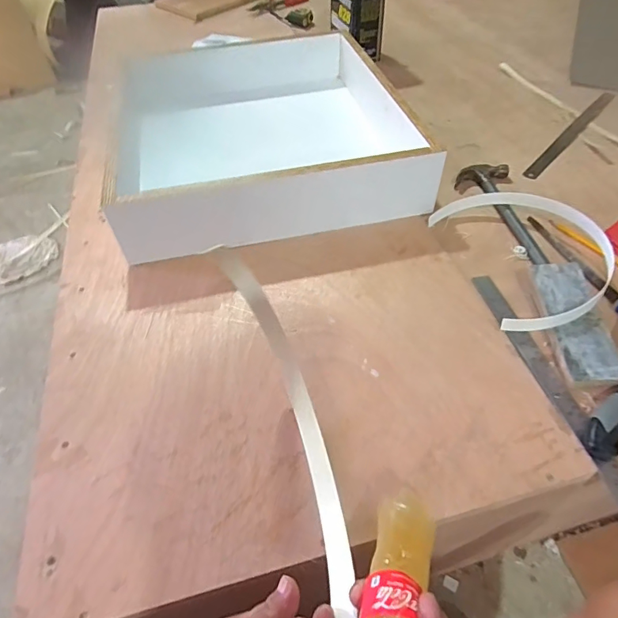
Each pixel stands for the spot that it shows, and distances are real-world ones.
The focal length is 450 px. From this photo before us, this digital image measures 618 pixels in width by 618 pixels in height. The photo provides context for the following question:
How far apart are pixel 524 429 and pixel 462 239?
1.052 feet

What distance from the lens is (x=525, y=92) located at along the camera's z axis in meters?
0.998

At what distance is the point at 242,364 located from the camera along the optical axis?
1.891ft

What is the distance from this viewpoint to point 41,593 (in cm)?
41.9

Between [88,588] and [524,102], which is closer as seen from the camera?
[88,588]

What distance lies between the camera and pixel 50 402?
1.781 feet

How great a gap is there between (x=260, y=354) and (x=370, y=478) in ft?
0.674

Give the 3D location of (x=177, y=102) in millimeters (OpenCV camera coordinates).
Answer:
(-267, -420, 899)

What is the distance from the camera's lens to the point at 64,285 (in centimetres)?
66.9

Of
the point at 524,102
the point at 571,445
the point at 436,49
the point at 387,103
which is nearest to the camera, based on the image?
the point at 571,445

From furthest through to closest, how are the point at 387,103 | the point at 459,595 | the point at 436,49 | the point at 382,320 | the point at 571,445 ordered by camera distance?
the point at 436,49
the point at 387,103
the point at 459,595
the point at 382,320
the point at 571,445

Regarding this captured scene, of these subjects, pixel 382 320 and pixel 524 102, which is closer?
pixel 382 320

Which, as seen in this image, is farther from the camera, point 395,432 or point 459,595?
point 459,595

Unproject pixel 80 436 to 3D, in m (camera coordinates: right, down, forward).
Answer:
(-0.262, 0.147, 0.513)

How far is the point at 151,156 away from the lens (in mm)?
802

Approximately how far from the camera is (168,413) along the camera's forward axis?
1.742ft

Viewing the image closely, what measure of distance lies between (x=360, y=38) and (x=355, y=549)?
1.104 m

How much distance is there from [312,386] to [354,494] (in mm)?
134

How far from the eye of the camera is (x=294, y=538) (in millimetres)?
441

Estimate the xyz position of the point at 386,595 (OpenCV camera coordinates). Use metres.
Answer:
(0.055, 0.202, 0.319)

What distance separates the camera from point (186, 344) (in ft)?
1.954

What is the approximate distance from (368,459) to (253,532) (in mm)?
139

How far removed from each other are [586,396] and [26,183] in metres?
1.604
